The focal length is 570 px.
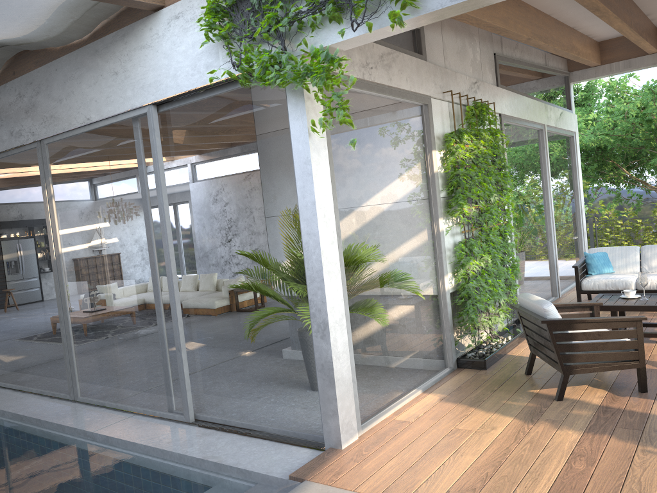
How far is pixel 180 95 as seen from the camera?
455 centimetres

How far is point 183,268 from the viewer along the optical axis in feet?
16.0

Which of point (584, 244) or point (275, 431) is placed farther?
point (584, 244)

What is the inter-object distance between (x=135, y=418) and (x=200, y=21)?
348cm

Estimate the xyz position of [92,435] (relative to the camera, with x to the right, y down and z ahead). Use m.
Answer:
(-2.06, 1.65, 4.97)

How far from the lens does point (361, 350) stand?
4312 millimetres

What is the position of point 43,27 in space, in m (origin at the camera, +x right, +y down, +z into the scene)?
(-2.44, -1.87, 4.88)

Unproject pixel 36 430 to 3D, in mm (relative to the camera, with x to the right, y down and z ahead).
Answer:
(-2750, 1730, 5354)

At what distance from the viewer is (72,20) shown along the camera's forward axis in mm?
4872

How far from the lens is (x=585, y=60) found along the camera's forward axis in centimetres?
902

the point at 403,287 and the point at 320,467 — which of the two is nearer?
the point at 320,467

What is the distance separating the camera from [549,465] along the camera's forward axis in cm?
340

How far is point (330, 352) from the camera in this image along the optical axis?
3.92 m

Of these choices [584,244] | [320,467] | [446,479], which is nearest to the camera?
[446,479]

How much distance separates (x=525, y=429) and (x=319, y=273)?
1.80 meters

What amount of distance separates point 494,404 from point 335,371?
57.0 inches

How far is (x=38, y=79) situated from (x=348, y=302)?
401 cm

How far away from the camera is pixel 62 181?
5.67 metres

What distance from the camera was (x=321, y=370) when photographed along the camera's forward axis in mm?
3984

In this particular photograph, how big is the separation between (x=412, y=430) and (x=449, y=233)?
2.19 m

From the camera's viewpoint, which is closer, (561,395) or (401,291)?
(561,395)

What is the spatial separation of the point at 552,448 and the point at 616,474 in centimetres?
46

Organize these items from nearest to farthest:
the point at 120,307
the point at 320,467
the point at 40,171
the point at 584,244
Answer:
the point at 320,467, the point at 120,307, the point at 40,171, the point at 584,244
